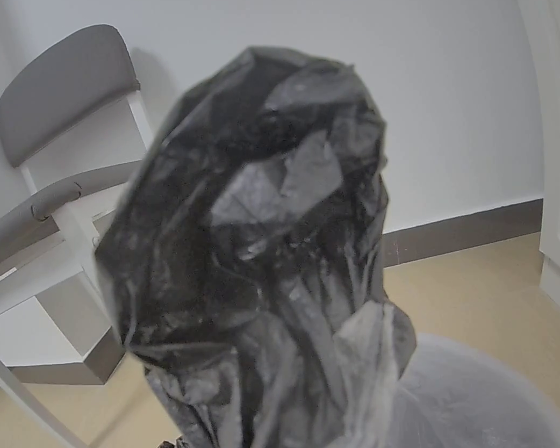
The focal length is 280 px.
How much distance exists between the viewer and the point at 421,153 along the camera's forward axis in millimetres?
606

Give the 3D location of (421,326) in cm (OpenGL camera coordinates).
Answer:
(27.6, -18.1, -48.2)

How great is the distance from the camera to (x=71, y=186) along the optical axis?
234 millimetres

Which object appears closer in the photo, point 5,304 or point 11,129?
point 5,304

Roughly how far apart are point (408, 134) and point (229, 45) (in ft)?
1.378

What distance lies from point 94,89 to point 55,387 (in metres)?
0.860

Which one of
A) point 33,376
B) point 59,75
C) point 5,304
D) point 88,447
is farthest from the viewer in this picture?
point 33,376

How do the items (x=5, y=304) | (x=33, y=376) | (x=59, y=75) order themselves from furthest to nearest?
(x=33, y=376) → (x=59, y=75) → (x=5, y=304)

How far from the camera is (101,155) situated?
2.114 ft

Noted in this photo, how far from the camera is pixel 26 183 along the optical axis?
1.803ft

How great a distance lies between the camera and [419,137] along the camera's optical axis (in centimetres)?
59.5

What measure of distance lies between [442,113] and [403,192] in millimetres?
197

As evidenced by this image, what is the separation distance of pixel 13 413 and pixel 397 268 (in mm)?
1269

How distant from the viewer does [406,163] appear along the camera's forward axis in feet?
2.025

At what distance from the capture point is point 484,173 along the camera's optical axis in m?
0.600

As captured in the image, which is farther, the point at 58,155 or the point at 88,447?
the point at 58,155

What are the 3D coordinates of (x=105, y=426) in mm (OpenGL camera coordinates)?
(-386, -429, -427)

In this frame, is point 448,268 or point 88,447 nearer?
point 88,447

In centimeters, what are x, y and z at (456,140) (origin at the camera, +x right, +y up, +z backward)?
(39.3, 20.2, -58.6)

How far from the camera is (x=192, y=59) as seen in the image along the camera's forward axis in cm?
57.3

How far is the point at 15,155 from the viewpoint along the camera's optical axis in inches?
19.80

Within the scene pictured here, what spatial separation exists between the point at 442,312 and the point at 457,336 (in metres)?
0.071

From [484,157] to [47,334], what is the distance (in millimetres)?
1166
